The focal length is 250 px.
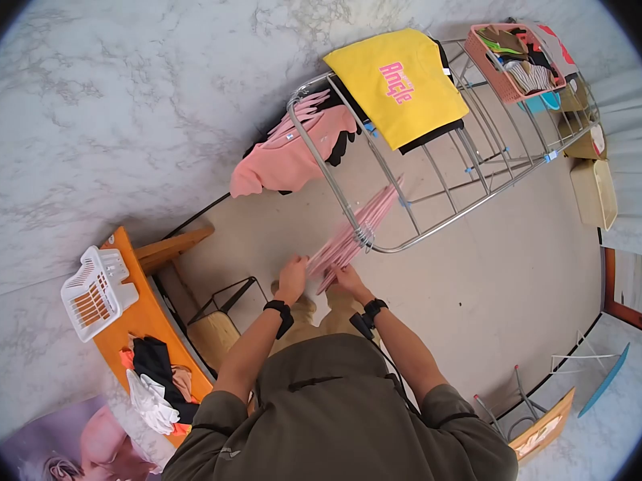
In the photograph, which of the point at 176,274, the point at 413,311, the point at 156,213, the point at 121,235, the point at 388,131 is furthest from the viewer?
the point at 413,311

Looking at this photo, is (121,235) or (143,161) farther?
(121,235)

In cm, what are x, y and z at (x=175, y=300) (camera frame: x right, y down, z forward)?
(-90.0, 37.0, 131.0)

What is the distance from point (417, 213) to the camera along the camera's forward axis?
4.294 ft

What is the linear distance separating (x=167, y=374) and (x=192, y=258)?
0.798 m

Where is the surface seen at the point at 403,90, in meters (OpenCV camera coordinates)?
(0.191, -0.346, 0.469)

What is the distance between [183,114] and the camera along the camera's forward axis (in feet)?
1.581

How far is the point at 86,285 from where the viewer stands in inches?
24.90

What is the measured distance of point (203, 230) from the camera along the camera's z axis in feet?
4.207

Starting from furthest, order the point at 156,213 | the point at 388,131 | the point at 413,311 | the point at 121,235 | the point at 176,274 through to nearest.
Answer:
the point at 413,311, the point at 176,274, the point at 156,213, the point at 121,235, the point at 388,131

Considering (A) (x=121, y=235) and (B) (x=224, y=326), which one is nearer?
(A) (x=121, y=235)

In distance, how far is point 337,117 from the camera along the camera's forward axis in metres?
0.741

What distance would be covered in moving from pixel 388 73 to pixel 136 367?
121.5 centimetres

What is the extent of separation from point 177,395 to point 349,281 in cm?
76.2

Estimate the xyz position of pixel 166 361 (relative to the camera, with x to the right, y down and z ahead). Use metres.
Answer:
(-0.553, 0.433, 0.679)

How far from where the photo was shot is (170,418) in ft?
1.983

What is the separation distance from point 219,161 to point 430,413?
973 millimetres

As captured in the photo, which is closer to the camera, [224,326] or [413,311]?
[224,326]

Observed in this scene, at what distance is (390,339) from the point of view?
1.460 ft

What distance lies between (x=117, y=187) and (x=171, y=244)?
1.602 feet

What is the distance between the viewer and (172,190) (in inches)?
33.15

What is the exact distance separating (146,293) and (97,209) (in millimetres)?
333

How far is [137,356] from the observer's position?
650 mm
